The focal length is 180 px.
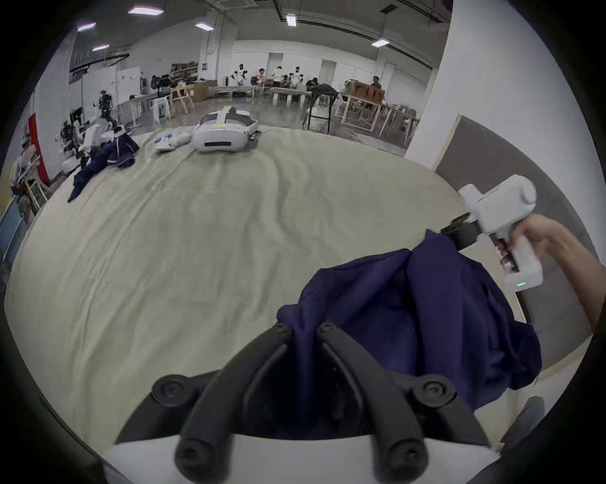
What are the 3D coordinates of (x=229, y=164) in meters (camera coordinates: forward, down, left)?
(0.371, -0.184, 0.172)

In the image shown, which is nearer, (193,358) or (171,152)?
(193,358)

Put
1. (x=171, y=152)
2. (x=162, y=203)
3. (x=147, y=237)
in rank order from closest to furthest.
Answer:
(x=147, y=237) → (x=162, y=203) → (x=171, y=152)

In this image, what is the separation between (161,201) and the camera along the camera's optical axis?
0.850ft

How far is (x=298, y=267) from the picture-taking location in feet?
0.747

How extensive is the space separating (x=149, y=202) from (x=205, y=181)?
0.123 meters

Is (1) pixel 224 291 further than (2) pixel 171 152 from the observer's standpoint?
No

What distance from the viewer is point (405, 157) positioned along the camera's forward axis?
1.164 metres

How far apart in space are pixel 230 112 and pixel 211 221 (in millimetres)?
380

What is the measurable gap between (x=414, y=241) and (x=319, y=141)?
1.589 ft

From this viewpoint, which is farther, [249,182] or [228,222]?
[249,182]

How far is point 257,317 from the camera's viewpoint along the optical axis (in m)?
0.178

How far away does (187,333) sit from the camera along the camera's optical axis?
0.147m

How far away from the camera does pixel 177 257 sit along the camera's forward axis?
0.656ft

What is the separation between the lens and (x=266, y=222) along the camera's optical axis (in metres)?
0.269

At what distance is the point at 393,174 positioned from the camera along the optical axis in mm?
523

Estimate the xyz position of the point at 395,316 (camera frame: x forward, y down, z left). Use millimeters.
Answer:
(189, 90, -112)

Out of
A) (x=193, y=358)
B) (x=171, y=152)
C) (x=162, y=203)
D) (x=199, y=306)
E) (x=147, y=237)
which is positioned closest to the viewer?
(x=193, y=358)

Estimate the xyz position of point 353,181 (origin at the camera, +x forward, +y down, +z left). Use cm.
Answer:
(41.4, -15.3, -12.3)

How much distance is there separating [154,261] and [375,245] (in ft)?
1.096

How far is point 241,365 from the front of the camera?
0.204 ft

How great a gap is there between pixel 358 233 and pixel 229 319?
0.757ft

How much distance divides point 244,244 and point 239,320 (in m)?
0.104
